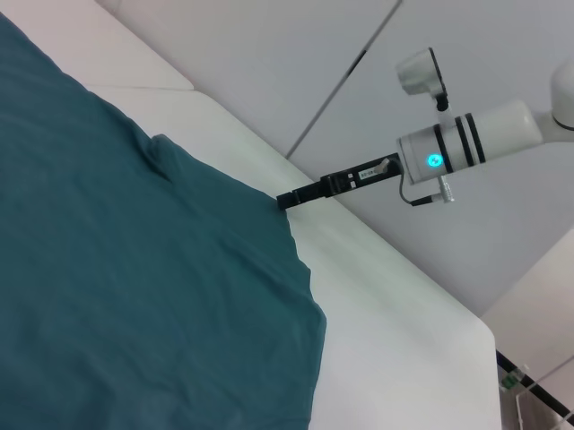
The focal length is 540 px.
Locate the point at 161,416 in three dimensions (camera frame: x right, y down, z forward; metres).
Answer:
(-0.066, 0.111, 0.307)

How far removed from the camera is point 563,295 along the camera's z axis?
87.50 inches

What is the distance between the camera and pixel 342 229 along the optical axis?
28.63 inches

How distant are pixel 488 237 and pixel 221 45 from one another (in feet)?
1.568

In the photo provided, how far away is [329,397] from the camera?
414 millimetres

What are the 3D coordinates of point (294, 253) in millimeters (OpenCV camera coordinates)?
(14, 38, 569)

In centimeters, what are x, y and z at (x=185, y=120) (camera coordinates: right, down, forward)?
(-12.2, -12.5, 70.0)

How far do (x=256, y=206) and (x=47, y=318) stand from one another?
1.057ft

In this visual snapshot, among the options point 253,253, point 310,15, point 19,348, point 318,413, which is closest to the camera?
point 19,348

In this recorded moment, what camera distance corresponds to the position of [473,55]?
0.709 metres

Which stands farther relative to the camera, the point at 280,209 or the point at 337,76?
the point at 337,76

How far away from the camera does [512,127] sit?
0.505 meters

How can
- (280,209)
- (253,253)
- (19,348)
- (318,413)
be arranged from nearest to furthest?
(19,348), (318,413), (253,253), (280,209)

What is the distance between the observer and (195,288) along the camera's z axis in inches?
16.66

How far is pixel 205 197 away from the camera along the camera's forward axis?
55.1 cm

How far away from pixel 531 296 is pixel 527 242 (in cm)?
170.2

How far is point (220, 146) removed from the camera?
0.702 m

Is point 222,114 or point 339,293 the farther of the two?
point 222,114

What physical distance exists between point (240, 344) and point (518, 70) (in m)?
0.522

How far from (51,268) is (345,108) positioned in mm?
529

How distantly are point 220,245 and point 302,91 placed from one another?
379 mm

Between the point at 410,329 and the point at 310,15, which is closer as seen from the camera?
the point at 410,329

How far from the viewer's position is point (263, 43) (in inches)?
31.64
